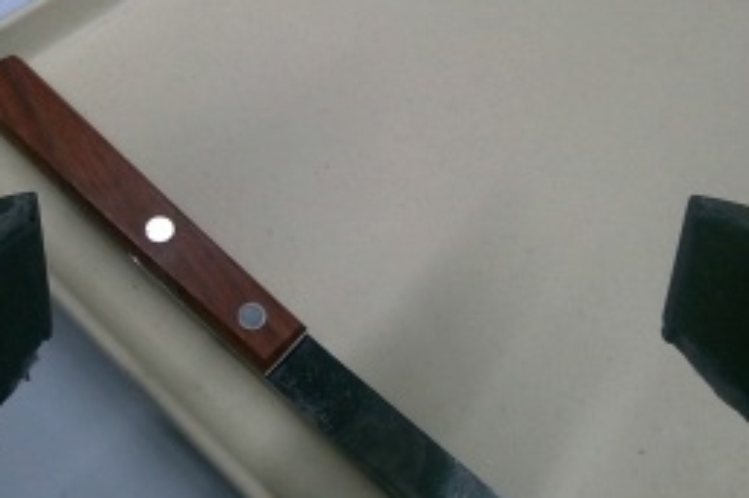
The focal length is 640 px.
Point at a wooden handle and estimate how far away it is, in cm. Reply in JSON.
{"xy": [10, 94], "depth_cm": 15.0}
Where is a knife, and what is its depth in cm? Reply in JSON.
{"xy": [415, 470], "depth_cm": 12.3}
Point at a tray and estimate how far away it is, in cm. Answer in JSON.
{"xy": [491, 36], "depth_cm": 19.3}
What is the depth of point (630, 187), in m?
0.170
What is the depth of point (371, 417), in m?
0.127
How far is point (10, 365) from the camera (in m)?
0.078
